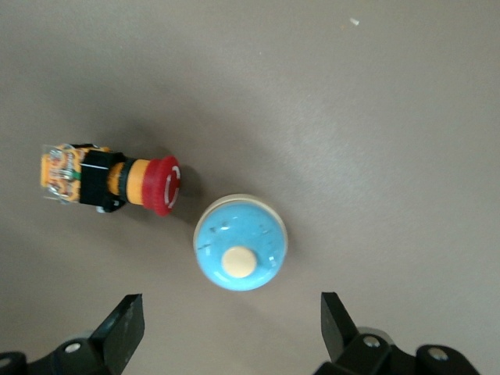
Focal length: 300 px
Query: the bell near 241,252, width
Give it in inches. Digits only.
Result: 2.4
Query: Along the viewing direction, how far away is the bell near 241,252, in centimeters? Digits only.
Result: 18.2
